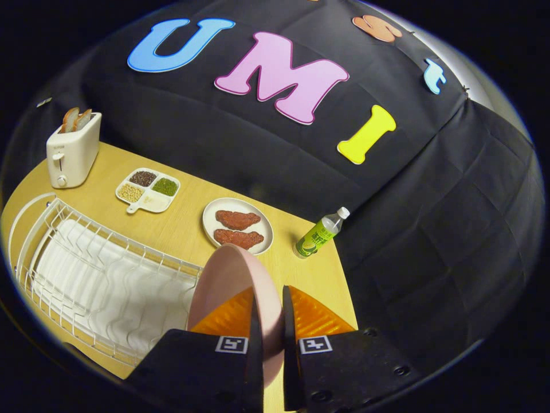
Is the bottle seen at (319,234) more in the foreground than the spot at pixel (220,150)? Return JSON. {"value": true}
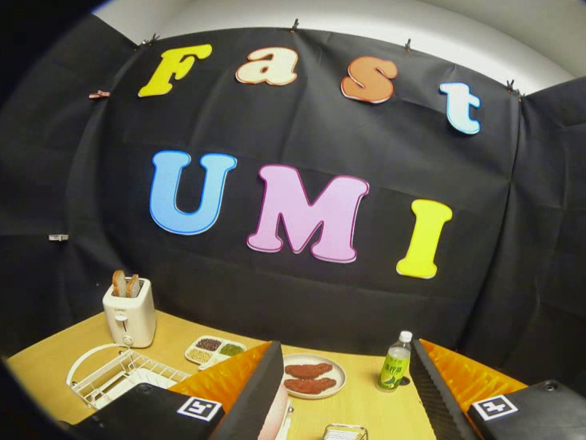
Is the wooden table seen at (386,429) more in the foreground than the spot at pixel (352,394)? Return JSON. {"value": true}
